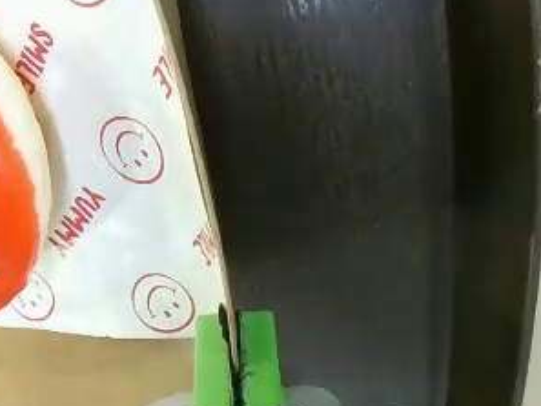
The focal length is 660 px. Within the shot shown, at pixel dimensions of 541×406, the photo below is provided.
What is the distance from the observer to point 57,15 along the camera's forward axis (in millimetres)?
156

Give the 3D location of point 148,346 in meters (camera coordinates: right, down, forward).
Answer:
(-0.037, 0.045, 0.199)

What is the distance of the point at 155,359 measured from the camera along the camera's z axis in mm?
195

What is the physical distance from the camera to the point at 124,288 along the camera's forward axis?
19.4 centimetres

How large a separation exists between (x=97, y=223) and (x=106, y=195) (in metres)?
0.01

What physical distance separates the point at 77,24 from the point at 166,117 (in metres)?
0.03

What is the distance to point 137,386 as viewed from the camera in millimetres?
187

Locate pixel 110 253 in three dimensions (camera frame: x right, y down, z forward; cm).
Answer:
(-4.6, 1.5, 18.9)

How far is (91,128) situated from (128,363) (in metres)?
0.07

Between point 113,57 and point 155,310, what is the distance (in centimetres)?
7.8

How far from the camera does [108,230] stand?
18.5 centimetres

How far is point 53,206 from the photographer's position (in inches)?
7.22

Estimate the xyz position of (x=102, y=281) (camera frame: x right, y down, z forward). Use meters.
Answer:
(-0.050, 0.024, 0.194)

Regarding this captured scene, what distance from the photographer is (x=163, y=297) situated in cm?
19.2

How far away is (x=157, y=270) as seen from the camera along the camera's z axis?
0.19m

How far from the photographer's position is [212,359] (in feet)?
0.44
